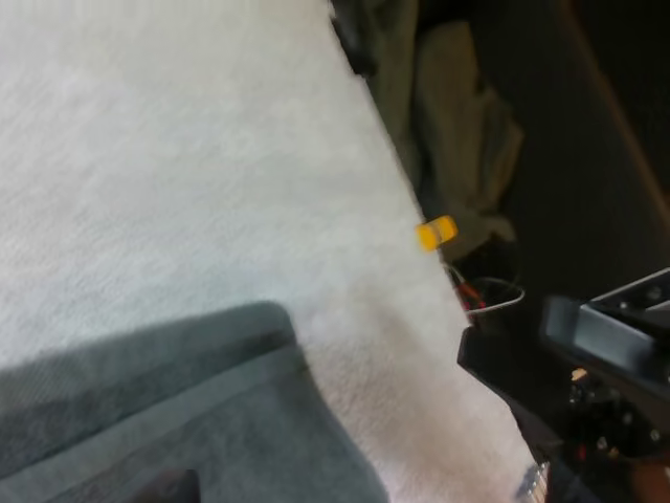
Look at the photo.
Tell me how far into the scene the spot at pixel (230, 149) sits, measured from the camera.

approximately 36.2 centimetres

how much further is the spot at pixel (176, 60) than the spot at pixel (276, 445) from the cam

approximately 5.0 centimetres

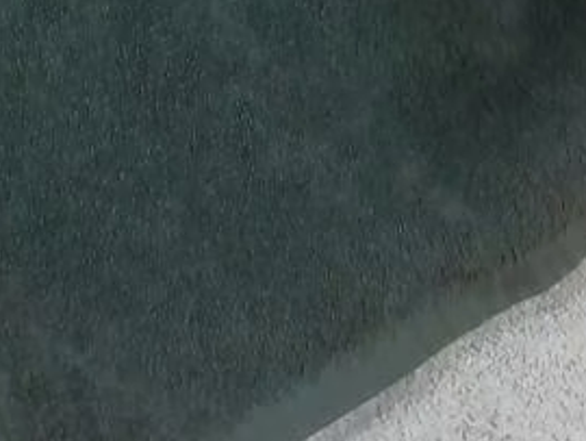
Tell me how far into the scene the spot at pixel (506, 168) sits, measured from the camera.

approximately 34.4 centimetres

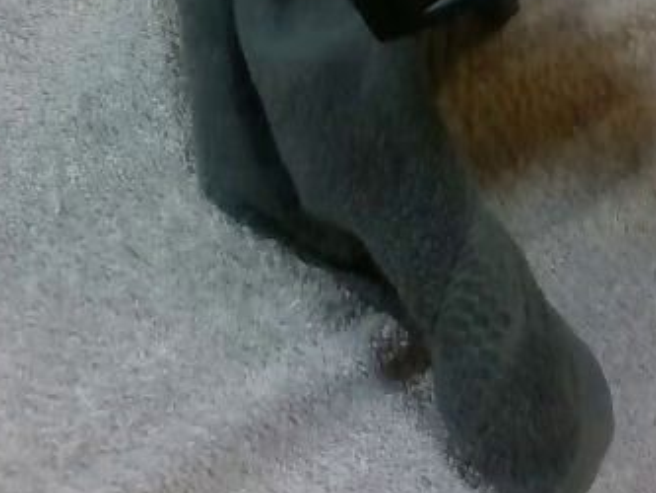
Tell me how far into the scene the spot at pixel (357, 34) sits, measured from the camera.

approximately 33.2 centimetres

